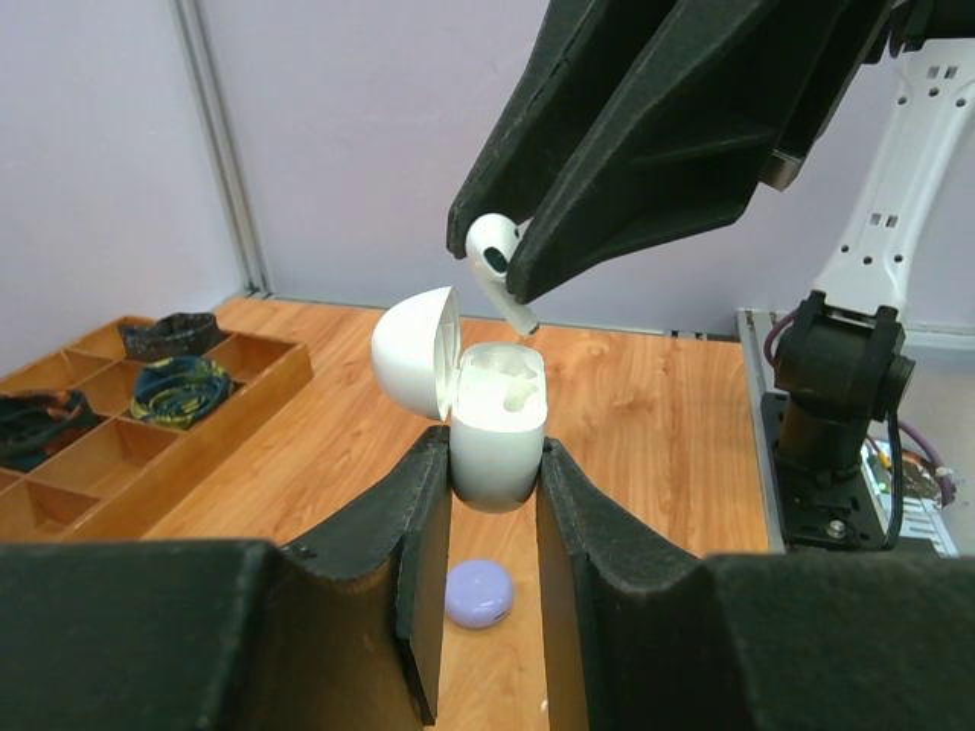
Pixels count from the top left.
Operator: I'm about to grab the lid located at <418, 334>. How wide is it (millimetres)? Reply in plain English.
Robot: I'd say 20 mm.
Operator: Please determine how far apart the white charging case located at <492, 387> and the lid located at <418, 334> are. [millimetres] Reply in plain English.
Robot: Just about 20 mm.
